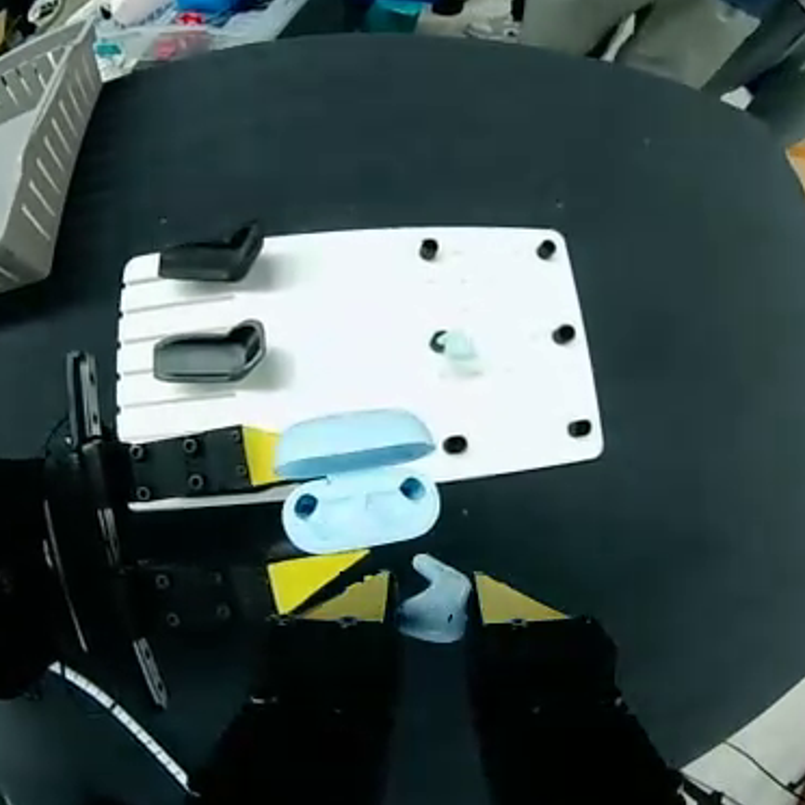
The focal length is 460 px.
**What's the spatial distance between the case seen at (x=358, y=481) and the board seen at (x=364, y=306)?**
15 centimetres

